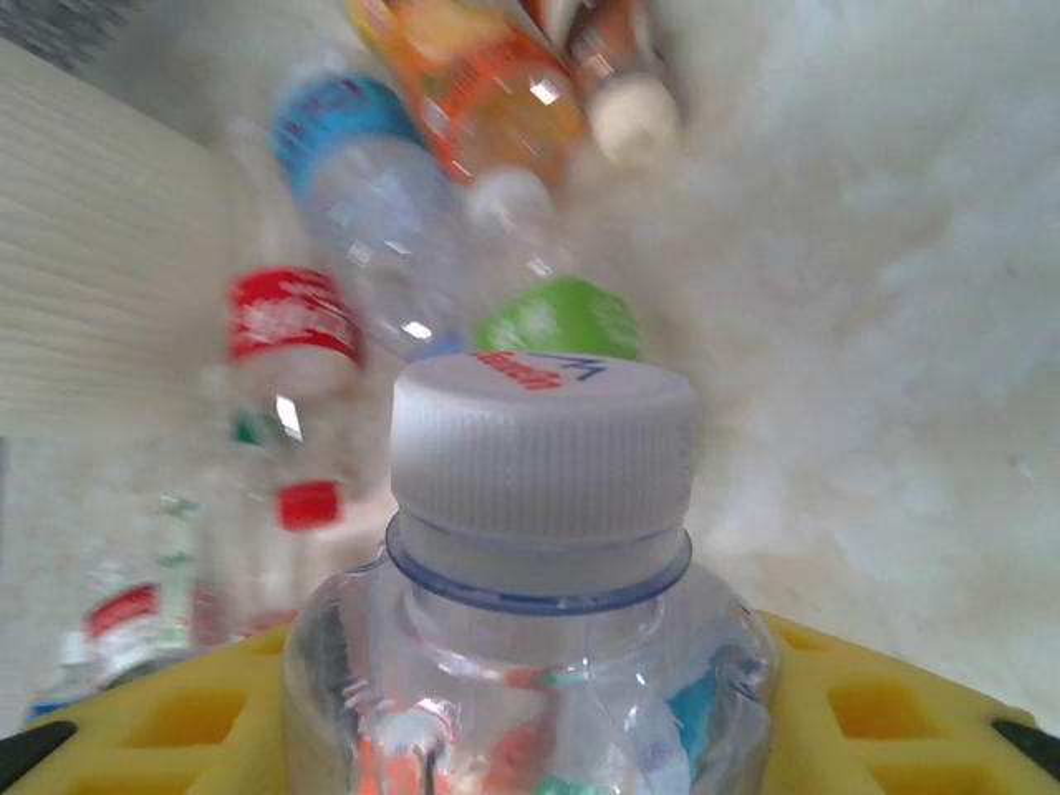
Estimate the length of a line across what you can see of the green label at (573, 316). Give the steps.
Actual size ≈ 5.0 cm
Edges: (495, 311), (634, 320)
Size in pixels = √((634 − 495)² + (320 − 311)²) = 139 px
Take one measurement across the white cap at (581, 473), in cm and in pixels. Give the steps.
Actual size ≈ 3.0 cm
Edges: (393, 473), (691, 473)
Size in pixels = 691 − 393 = 298 px
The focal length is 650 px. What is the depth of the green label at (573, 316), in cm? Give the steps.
Distance from the camera = focal length × actual size ÷ size in pixels = 650 × 5.0 ÷ 139 = 23.4 cm
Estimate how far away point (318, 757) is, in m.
0.07
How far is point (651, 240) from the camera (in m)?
0.26
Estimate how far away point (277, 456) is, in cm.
36.7
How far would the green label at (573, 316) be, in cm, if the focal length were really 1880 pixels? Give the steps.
Distance from the camera = focal length × actual size ÷ size in pixels = 1880 × 5.0 ÷ 139 = 67.6 cm
